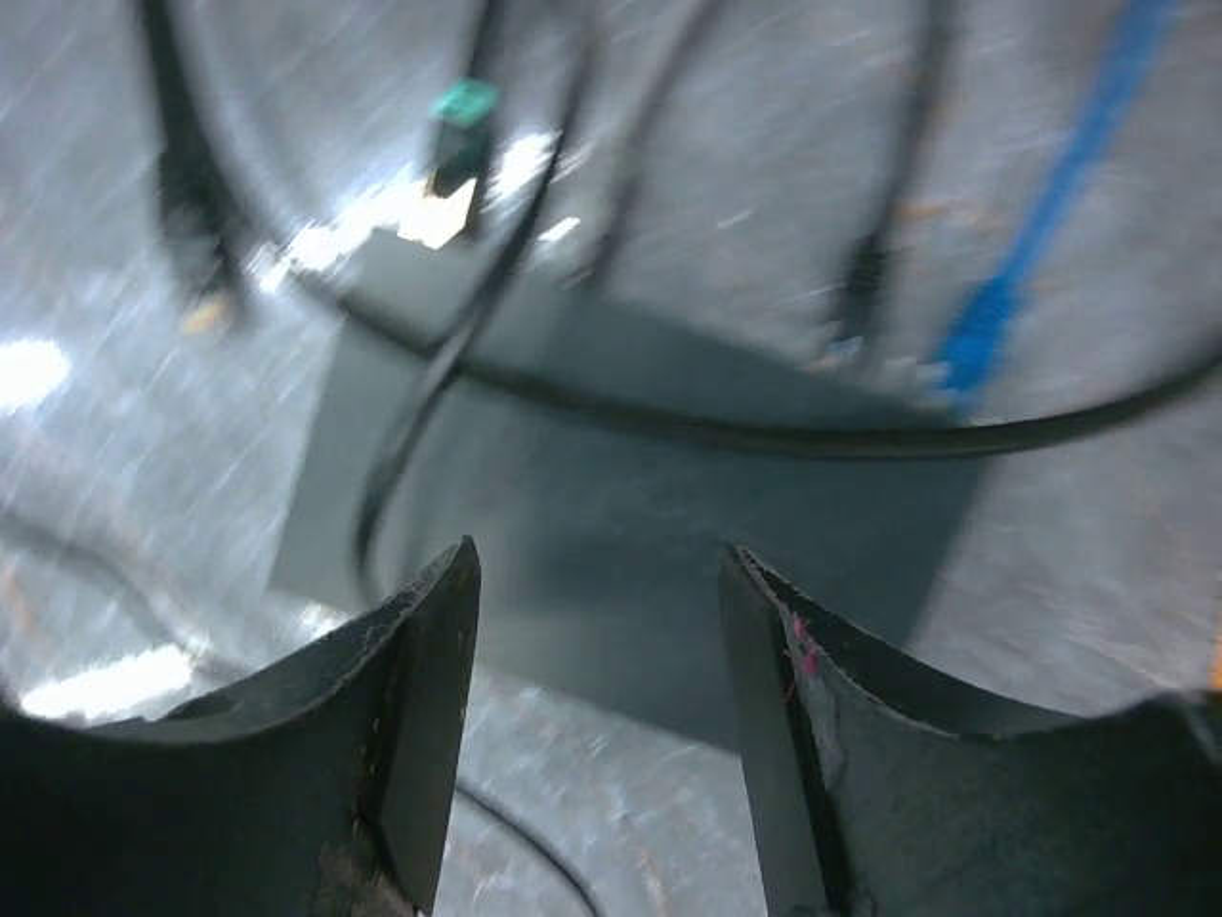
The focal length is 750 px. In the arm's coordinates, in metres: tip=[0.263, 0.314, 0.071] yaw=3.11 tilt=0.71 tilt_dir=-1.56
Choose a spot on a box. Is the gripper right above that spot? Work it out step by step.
Box: pixel (631, 478)
Going straight down, the gripper lands at: (606, 505)
Gap right in the image ≈ 0.007 m
Gap up in the image ≈ 0.007 m
Image right, in the arm's axes = (cos(yaw), sin(yaw)) = (cos(3.11), sin(3.11)) = (-1.000, 0.032)
Image up, in the arm's axes = (-sin(yaw), cos(yaw)) = (-0.032, -1.000)
Move = gap right × image right + gap up × image up = 0.007 × (-1.000, 0.032) + 0.007 × (-0.032, -1.000) = (-0.007, -0.007) m
Target = tip + move = (0.263, 0.314) + (-0.007, -0.007) = (0.256, 0.307) m
Length of the move = √((-0.007)² + (-0.007)²) = 0.010 m
Lined up (within 0.02 m)? 0.010 < 0.02, so yes
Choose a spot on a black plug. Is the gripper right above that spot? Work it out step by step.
Black plug: pixel (854, 306)
Going straight down, the gripper lands at: (606, 505)
Gap right in the image ≈ 0.064 m
Gap up in the image ≈ 0.053 m
Image right, in the arm's axes = (cos(yaw), sin(yaw)) = (cos(3.11), sin(3.11)) = (-1.000, 0.032)
Image up, in the arm's axes = (-sin(yaw), cos(yaw)) = (-0.032, -1.000)
Move = gap right × image right + gap up × image up = 0.064 × (-1.000, 0.032) + 0.053 × (-0.032, -1.000) = (-0.066, -0.051) m
Target = tip + move = (0.263, 0.314) + (-0.066, -0.051) = (0.197, 0.263) m
Length of the move = √((-0.066)² + (-0.051)²) = 0.083 m
Lined up (within 0.02 m)? 0.083 ≥ 0.02, so no
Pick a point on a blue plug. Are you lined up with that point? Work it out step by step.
Blue plug: pixel (978, 337)
Going straight down, the gripper lands at: (606, 505)
Gap right in the image ≈ 0.096 m
Gap up in the image ≈ 0.045 m
Image right, in the arm's axes = (cos(yaw), sin(yaw)) = (cos(3.11), sin(3.11)) = (-1.000, 0.032)
Image up, in the arm's axes = (-sin(yaw), cos(yaw)) = (-0.032, -1.000)
Move = gap right × image right + gap up × image up = 0.096 × (-1.000, 0.032) + 0.045 × (-0.032, -1.000) = (-0.097, -0.042) m
Target = tip + move = (0.263, 0.314) + (-0.097, -0.042) = (0.166, 0.272) m
Length of the move = √((-0.097)² + (-0.042)²) = 0.106 m
Lined up (within 0.02 m)? 0.106 ≥ 0.02, so no
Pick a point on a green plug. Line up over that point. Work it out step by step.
Green plug: pixel (459, 107)
Going straight down, the gripper lands at: (606, 505)
Gap right in the image ≈ -0.037 m
Gap up in the image ≈ 0.104 m
Image right, in the arm's axes = (cos(yaw), sin(yaw)) = (cos(3.11), sin(3.11)) = (-1.000, 0.032)
Image up, in the arm's axes = (-sin(yaw), cos(yaw)) = (-0.032, -1.000)
Move = gap right × image right + gap up × image up = -0.037 × (-1.000, 0.032) + 0.104 × (-0.032, -1.000) = (0.034, -0.105) m
Target = tip + move = (0.263, 0.314) + (0.034, -0.105) = (0.297, 0.209) m
Length of the move = √(0.034² + (-0.105)²) = 0.110 m
Already lined up (within 0.02 m)? 0.110 ≥ 0.02, so no
